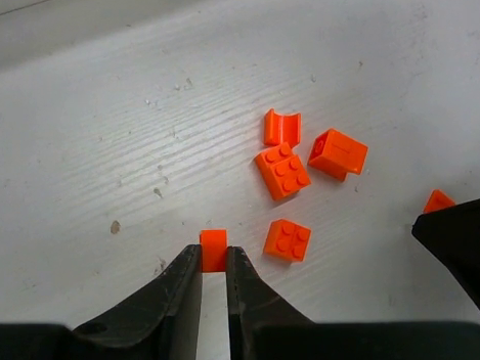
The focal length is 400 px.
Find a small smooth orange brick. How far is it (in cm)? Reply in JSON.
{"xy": [213, 246], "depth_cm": 15.0}
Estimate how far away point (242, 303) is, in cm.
8.9
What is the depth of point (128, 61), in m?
0.190
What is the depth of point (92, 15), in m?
0.188
